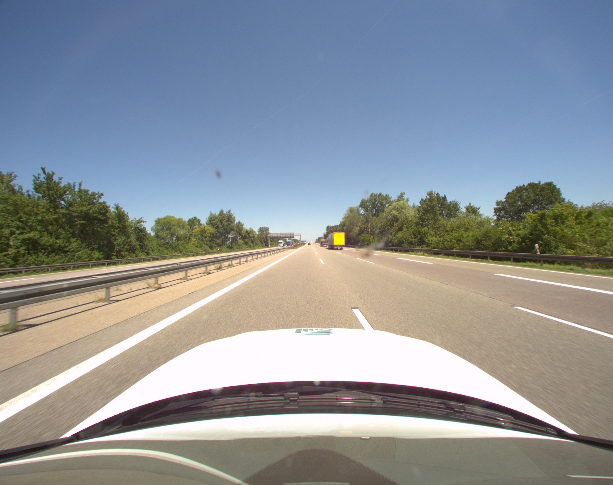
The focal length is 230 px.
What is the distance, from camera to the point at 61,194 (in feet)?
82.2

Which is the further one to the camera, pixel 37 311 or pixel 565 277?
pixel 565 277

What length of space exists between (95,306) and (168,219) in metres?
81.8

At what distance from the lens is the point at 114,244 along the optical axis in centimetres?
3259

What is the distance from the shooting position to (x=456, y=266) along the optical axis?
14280 millimetres

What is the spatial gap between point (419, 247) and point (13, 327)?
35.0 metres

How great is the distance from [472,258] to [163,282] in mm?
21849

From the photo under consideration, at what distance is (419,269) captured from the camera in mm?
12962

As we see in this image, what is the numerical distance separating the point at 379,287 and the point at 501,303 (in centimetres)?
322

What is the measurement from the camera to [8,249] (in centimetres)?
2161

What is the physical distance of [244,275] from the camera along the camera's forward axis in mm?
11156

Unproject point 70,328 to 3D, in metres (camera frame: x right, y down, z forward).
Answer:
(-4.52, 1.61, 4.30)

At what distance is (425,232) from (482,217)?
299 inches

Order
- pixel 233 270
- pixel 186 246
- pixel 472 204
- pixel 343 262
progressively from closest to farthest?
pixel 233 270, pixel 343 262, pixel 472 204, pixel 186 246

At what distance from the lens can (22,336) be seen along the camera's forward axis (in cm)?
399

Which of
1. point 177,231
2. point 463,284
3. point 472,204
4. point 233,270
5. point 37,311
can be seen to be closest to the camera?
point 37,311

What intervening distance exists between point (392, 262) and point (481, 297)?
37.0 feet

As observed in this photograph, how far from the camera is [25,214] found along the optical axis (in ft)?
76.6

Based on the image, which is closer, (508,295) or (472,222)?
(508,295)

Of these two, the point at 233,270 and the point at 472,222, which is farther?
the point at 472,222

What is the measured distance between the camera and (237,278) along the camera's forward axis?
10361mm

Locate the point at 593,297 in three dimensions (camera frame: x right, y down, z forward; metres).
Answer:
(7.47, 1.48, 6.06)

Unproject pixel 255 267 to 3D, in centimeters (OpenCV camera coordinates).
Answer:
(-360, 171, 1486)
